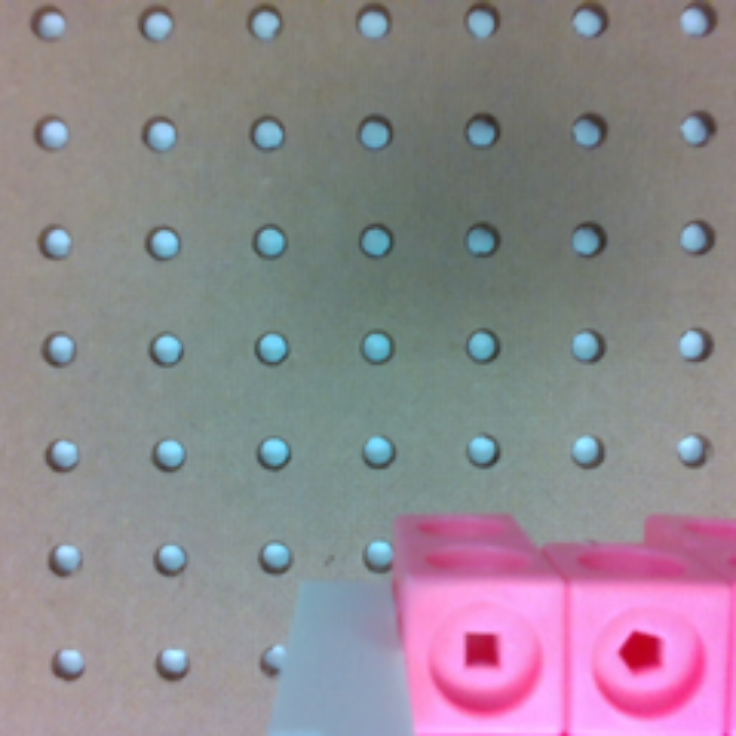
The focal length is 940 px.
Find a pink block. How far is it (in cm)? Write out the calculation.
Position in the image: (657, 682)
Opposite edges: (568, 639), (728, 639)
Apparent size = 728 - 568 = 160 px
True size ~ 1.6 cm
Distance from the camera = focal length * true size / apparent size = 940 * 1.6 / 160 = 9.4 cm
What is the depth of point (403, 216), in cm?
20.7
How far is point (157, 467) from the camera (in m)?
0.210
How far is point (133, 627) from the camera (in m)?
0.212
